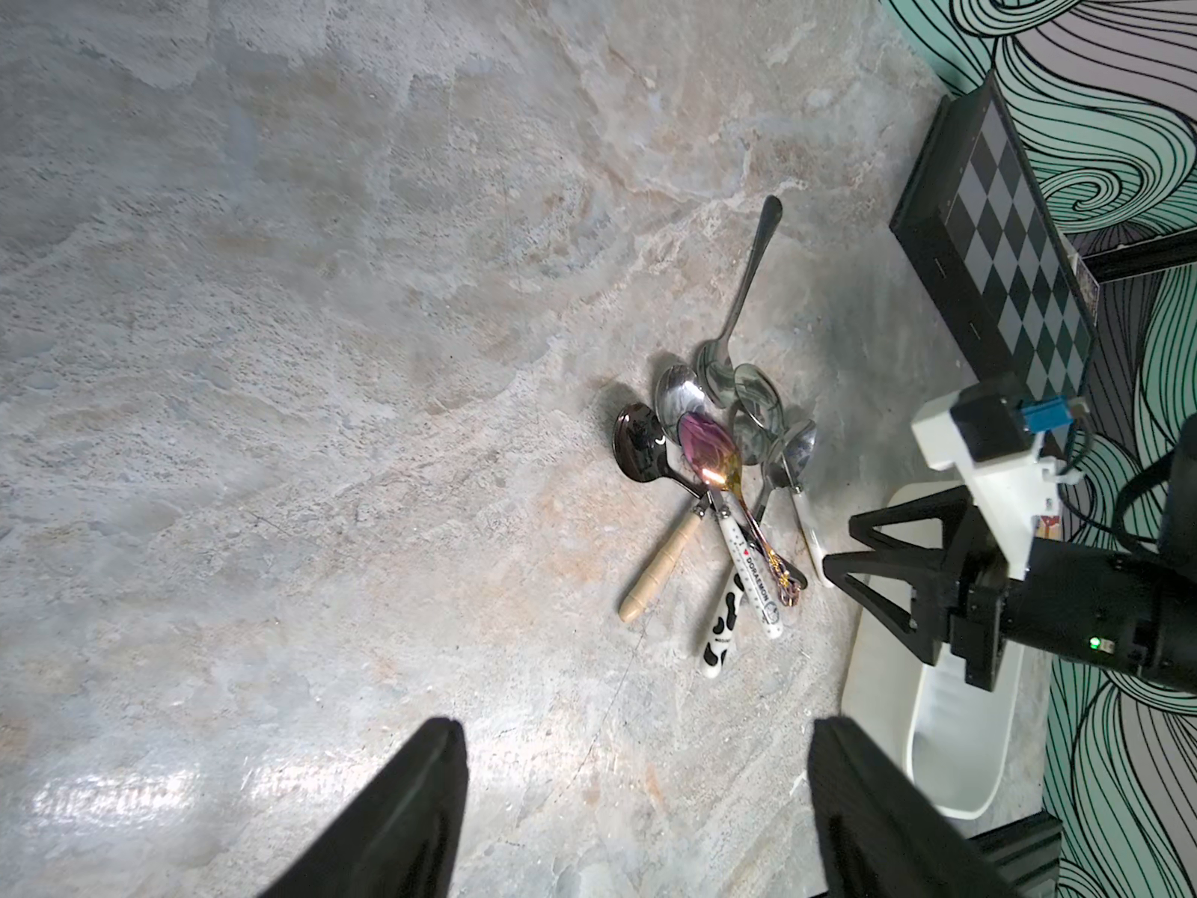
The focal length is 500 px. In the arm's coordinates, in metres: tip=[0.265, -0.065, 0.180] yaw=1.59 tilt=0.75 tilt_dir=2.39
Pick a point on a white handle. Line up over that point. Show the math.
White handle: pixel (800, 497)
Spot straight below the gripper: (442, 586)
Gap right in the image: about 0.254 m
Gap up in the image: about 0.033 m
Image right, in the arm's axes = (cos(yaw), sin(yaw)) = (cos(1.59), sin(1.59)) = (-0.019, 1.000)
Image up, in the arm's axes = (-sin(yaw), cos(yaw)) = (-1.000, -0.019)
Move = gap right * image right + gap up * image up = 0.254 * (-0.019, 1.000) + 0.033 * (-1.000, -0.019) = (-0.038, 0.253) m
New position = tip + move = (0.265, -0.065) + (-0.038, 0.253) = (0.227, 0.188) m
Distance to move = sqrt((-0.038)^2 + 0.253^2) = 0.256 m
Lined up to begin with (within 0.02 m)? 0.256 >= 0.02, so no
